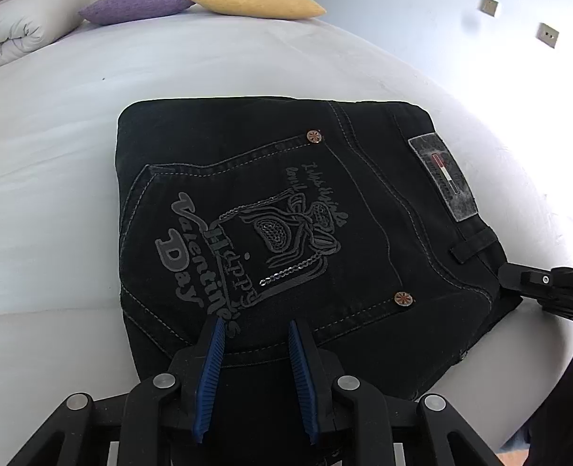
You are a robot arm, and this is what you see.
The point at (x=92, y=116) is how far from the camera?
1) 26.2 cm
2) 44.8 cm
1

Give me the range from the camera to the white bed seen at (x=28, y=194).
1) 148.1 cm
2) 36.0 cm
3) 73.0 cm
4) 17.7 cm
4

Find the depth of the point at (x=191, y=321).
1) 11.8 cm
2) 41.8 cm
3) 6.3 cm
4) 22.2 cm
1

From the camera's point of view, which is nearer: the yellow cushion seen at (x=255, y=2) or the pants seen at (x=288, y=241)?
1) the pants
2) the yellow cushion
1

